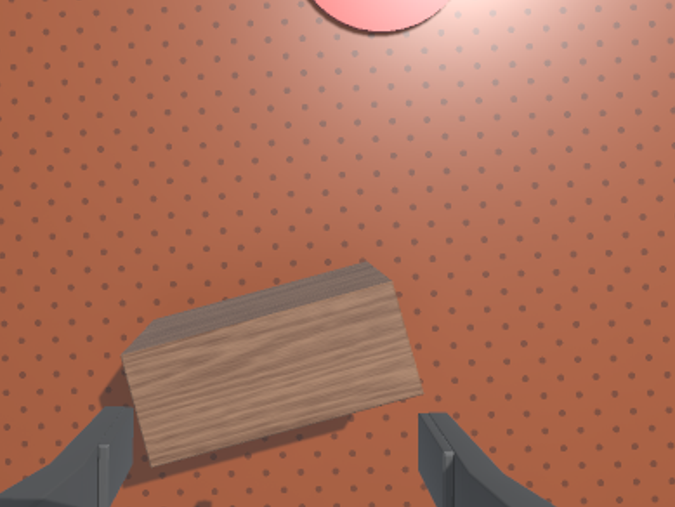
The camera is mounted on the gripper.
Q: What distance is the block from the camera at in inches?
A: 10.2
Q: Aligning with point (389, 18). Lateral correction? Vertical correction in inches?
A: 2.4 to the right, 5.9 up
Q: What lateral offset separates the block from the gripper's fingertips in inches?
A: 0.1 to the left
Q: how much further forward from the gripper tips to point (389, 18)
[inches]
A: 7.4
